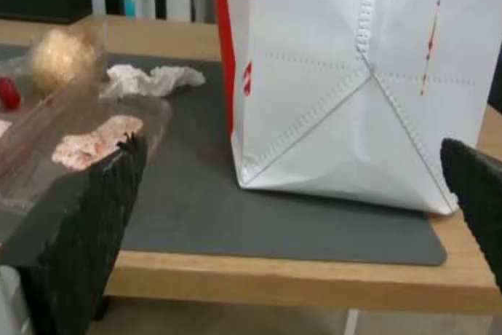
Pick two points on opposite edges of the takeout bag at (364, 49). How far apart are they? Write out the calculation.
True span ~ 22.7 cm
Edges: (222, 49), (498, 49)
Apparent span = 498 - 222 = 276 px
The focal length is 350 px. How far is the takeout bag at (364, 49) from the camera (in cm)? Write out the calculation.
Distance from the camera = focal length * true span / apparent span = 350 * 22.7 / 276 = 28.8 cm
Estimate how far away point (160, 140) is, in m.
0.389
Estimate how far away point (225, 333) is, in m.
1.154
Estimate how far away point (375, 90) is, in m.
0.282
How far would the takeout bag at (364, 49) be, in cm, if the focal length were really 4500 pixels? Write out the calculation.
Distance from the camera = focal length * true span / apparent span = 4500 * 22.7 / 276 = 370.1 cm
